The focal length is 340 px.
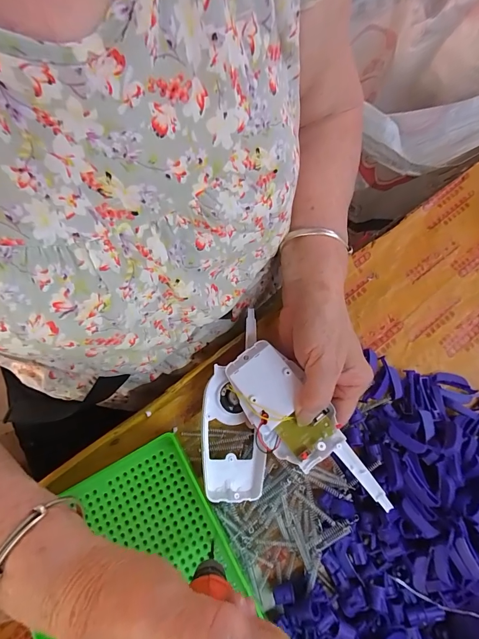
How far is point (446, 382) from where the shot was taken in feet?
1.100

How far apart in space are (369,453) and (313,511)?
7.1 centimetres

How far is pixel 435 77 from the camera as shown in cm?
53.9

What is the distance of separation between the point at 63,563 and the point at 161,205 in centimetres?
20.1

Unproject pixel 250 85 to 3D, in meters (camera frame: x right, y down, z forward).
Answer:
(0.006, -0.132, 0.189)

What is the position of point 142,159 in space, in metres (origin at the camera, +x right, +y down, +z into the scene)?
(-0.054, -0.090, 0.188)

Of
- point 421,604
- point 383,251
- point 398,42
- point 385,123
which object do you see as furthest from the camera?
point 398,42

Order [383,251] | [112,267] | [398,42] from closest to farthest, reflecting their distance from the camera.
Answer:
[112,267], [383,251], [398,42]

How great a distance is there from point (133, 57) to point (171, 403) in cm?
26.2

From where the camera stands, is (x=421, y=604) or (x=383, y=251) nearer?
(x=421, y=604)

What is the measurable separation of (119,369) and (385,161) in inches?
17.24

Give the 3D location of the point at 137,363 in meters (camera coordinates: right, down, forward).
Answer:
(-0.086, 0.037, 0.280)

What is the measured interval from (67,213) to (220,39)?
11.5cm

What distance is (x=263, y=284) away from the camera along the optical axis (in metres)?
0.351

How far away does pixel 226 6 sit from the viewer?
0.161 meters

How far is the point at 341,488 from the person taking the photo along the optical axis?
0.299m

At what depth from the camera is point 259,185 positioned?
0.733ft

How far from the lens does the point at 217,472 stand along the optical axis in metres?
0.285

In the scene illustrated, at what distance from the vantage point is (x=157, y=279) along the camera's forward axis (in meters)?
0.225

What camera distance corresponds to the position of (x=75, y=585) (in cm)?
16.5

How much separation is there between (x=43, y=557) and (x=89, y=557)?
2.3 centimetres

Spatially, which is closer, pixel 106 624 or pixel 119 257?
pixel 106 624

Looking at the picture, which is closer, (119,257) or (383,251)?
(119,257)
